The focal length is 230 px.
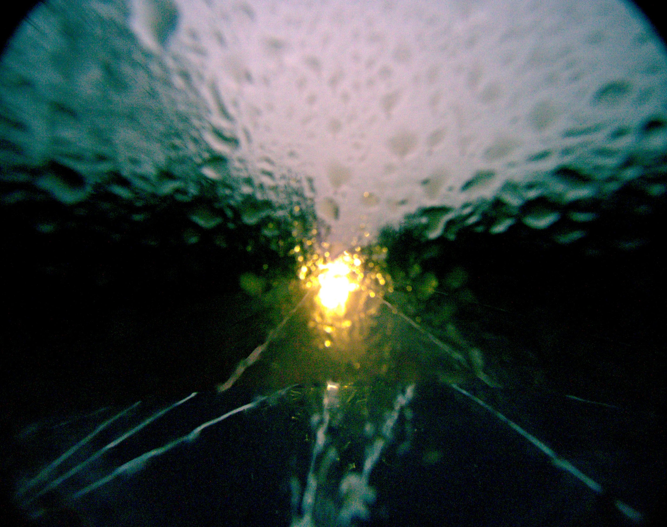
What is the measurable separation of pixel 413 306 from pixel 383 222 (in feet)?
182

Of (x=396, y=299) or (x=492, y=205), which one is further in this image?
(x=492, y=205)

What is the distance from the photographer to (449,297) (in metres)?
10.9

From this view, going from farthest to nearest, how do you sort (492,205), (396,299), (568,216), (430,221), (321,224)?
(321,224)
(430,221)
(492,205)
(568,216)
(396,299)

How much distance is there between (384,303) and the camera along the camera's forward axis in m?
9.45

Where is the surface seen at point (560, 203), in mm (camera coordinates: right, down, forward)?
(18198, -5079, 18894)

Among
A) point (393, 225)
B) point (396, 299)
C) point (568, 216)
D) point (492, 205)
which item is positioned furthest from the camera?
point (393, 225)

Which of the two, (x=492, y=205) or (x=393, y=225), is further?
(x=393, y=225)

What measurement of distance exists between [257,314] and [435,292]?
30.7 feet

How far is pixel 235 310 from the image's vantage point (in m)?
9.27

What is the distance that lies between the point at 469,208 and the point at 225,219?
27.0 metres

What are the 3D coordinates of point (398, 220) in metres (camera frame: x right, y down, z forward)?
(16.74, -11.79, 61.21)

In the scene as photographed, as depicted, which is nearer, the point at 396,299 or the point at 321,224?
the point at 396,299

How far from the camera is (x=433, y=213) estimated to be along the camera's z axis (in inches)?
1458

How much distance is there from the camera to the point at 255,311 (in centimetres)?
879

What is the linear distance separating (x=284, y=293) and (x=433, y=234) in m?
26.0

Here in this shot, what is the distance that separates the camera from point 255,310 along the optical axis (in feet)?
29.5

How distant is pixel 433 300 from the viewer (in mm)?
10079

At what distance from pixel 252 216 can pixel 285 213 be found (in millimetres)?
16323

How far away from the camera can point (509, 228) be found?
21274 millimetres

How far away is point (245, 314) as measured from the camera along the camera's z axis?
845 centimetres

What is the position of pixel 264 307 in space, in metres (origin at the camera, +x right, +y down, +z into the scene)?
(-2.89, 1.71, 9.67)

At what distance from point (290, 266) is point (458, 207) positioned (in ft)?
103
